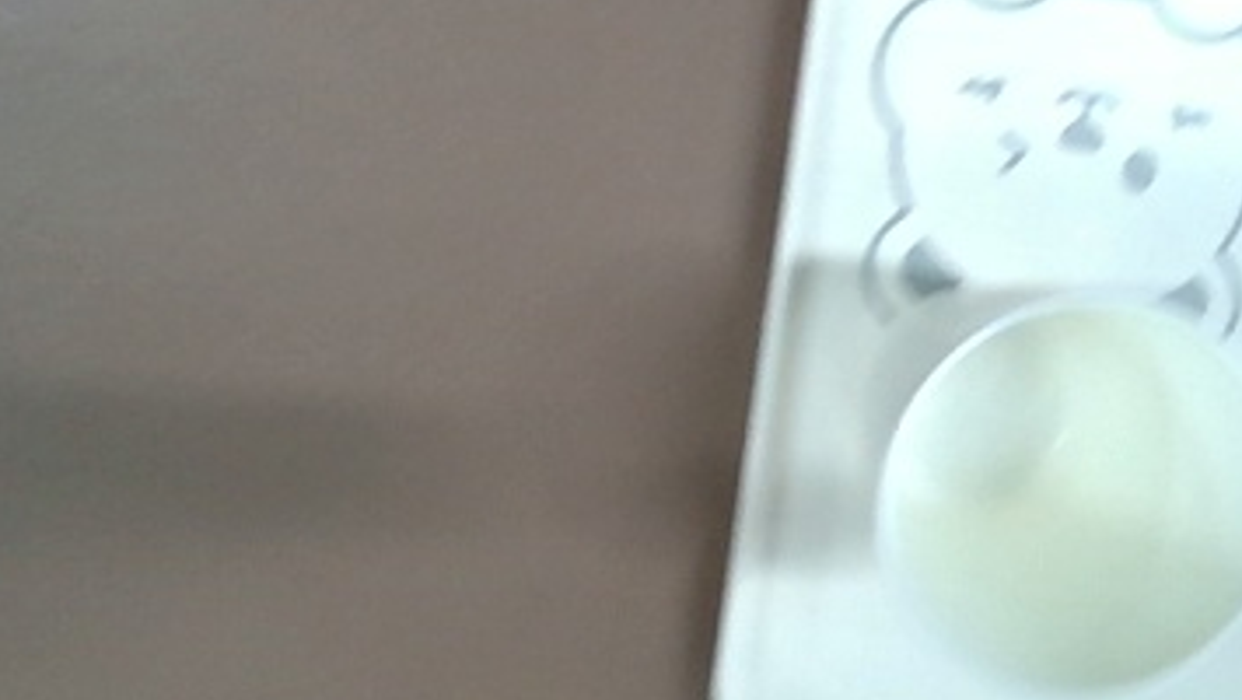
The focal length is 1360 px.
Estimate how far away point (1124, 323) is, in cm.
32.5
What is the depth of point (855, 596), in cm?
32.2
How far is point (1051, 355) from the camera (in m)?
0.32
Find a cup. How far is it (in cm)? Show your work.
Location: (1082, 474)
Endpoints: (1010, 672), (1155, 308)
Apparent span = √((1155 - 1010)² + (672 - 308)²) = 392 px
Actual span ≈ 9.3 cm
Distance from the camera = focal length × actual span / apparent span = 1360 × 9.3 / 392 = 32.3 cm
